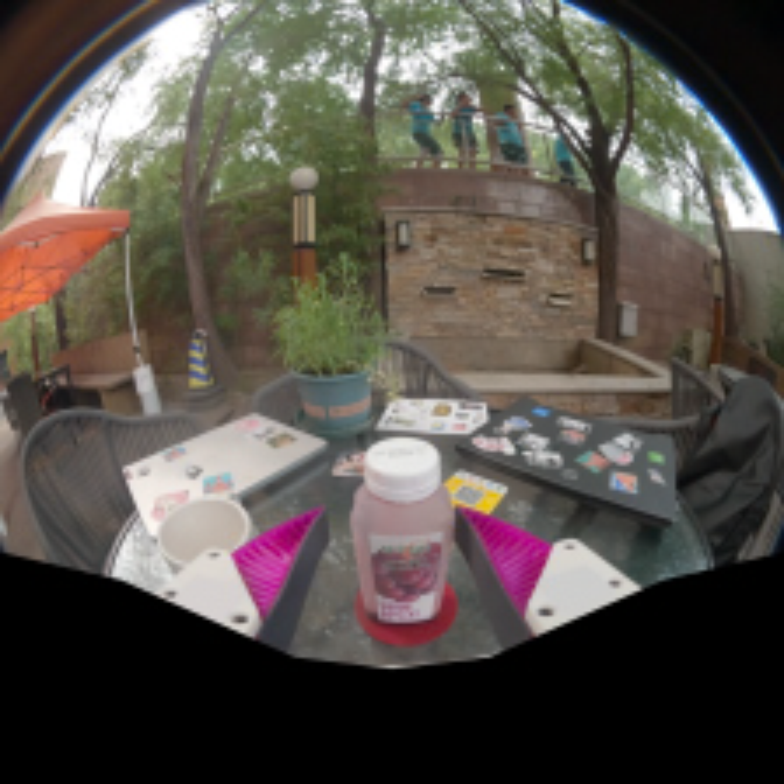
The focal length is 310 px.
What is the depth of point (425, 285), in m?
3.17
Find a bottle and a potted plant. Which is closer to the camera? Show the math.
Bottle: at (400, 516), depth ≈ 14.1 cm
Potted plant: at (330, 337), depth ≈ 49.8 cm
Depths: 14.1 < 49.8
Closer: bottle
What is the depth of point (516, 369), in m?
3.38
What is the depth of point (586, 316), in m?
3.21
